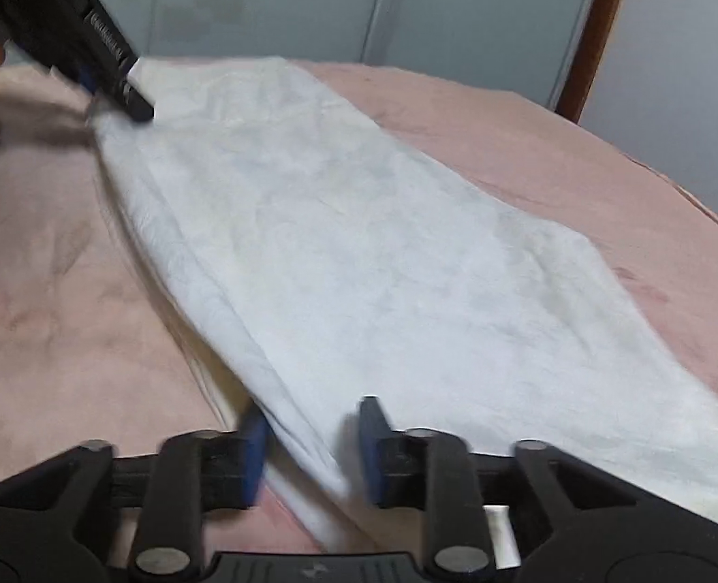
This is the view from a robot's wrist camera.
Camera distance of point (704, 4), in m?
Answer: 1.107
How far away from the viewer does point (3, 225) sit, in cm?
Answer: 19.2
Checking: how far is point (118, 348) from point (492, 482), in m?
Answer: 0.130
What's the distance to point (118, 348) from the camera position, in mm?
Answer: 161
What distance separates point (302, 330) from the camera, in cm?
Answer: 16.8
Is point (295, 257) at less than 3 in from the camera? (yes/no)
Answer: no
